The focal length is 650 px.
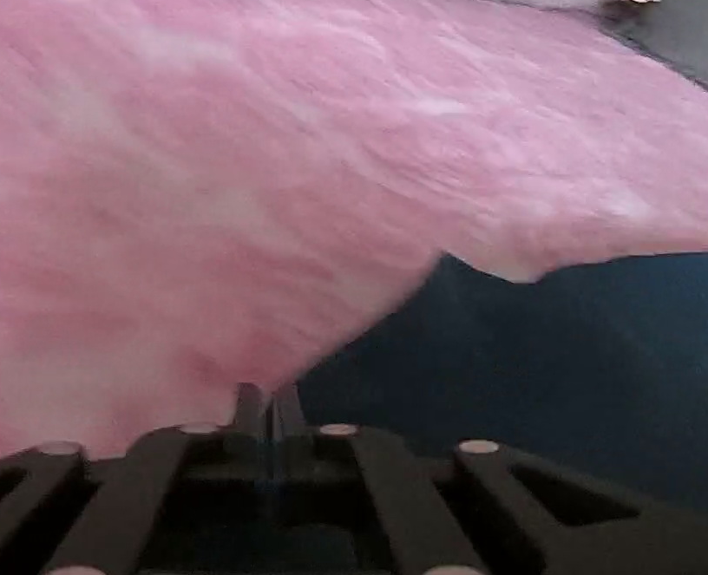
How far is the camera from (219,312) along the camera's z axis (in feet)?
0.800

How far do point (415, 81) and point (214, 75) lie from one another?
164mm

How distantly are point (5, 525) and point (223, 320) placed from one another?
17.6cm

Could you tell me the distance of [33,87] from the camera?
33.2 cm

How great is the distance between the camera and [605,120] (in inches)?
22.08

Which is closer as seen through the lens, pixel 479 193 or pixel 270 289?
pixel 270 289

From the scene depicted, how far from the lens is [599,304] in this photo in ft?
0.829

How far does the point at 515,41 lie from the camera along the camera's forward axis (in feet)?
2.179

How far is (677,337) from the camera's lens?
0.251m

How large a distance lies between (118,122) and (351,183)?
13.2 cm

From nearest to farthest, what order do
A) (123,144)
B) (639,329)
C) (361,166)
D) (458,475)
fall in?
(458,475) → (639,329) → (123,144) → (361,166)

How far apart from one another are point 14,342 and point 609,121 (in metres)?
0.532

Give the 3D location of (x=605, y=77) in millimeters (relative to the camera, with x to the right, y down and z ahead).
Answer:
(289, -230, 670)

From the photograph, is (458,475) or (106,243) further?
(106,243)

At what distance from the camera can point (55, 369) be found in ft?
0.649

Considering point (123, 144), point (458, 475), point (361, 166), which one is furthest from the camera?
point (361, 166)

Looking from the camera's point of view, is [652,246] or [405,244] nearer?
[405,244]

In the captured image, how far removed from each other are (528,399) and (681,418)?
0.231 ft

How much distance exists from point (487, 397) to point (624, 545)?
133 millimetres

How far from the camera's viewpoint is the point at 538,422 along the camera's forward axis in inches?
7.82

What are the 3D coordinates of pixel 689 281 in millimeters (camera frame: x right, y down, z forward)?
(159, -1, 279)

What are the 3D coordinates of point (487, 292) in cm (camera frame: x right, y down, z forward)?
(4.9, 0.2, 23.7)

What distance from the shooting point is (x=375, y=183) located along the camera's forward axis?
0.359 m
